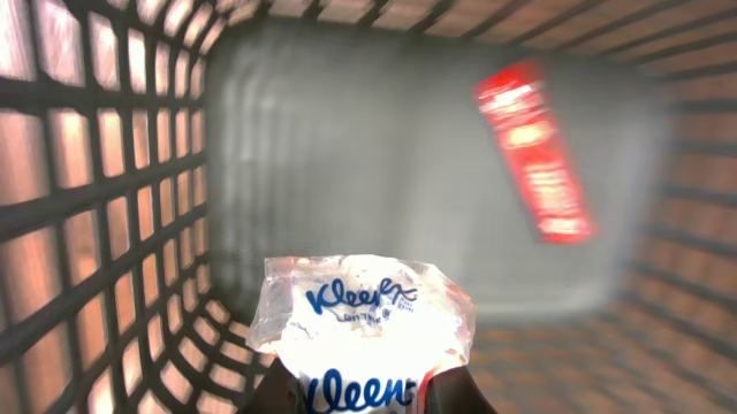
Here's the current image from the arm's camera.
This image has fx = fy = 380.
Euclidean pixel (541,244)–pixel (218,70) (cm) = 27.9
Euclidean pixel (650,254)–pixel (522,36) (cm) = 21.4
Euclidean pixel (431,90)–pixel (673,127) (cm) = 19.5
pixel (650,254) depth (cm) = 31.2
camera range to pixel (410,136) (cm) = 27.5
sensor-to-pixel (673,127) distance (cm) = 28.9
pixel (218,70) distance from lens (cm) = 23.8
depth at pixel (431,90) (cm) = 26.9
